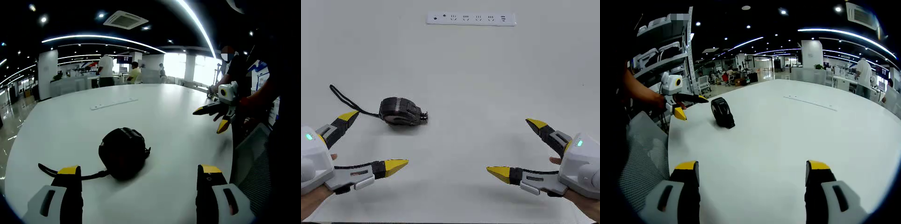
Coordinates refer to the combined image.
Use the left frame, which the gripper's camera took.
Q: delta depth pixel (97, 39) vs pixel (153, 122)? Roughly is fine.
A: 2.61 metres
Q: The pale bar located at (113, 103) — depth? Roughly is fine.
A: 0.52 metres
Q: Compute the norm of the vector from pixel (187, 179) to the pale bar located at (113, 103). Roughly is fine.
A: 0.49 metres
